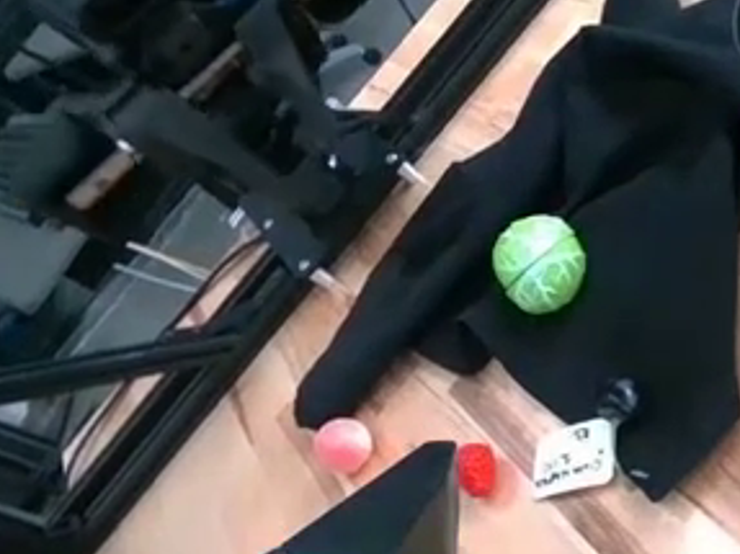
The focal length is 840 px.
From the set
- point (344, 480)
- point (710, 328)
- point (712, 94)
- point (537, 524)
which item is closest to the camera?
point (710, 328)

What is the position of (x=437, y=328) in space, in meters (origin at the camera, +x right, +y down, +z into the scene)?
(0.043, 0.032, 0.520)

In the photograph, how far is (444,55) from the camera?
726 millimetres

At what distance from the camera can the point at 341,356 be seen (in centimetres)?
56.2

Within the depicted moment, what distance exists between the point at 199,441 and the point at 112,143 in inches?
13.75

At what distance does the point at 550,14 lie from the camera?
666mm

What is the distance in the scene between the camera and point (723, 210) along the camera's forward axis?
15.37 inches

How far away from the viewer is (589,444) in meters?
0.389

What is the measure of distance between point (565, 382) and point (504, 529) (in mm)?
81

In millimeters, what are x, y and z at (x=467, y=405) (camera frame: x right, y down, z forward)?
(57, 74, 478)

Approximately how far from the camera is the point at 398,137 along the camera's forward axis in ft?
2.284

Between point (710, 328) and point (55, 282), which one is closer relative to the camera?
point (710, 328)

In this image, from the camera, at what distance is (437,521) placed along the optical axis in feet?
0.286

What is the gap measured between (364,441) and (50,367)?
267 mm

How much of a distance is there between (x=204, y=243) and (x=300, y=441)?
8.666 feet

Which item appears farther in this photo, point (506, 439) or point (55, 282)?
point (55, 282)

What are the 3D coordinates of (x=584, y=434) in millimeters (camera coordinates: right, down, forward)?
(104, 77, 395)

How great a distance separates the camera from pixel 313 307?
0.677m

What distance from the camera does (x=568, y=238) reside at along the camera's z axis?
445 mm

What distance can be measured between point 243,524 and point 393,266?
20.1 centimetres

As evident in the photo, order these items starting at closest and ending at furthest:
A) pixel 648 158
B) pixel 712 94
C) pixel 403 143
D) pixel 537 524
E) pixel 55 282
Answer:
pixel 537 524 → pixel 712 94 → pixel 648 158 → pixel 403 143 → pixel 55 282

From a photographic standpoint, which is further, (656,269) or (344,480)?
(344,480)

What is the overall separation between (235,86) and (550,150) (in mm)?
187
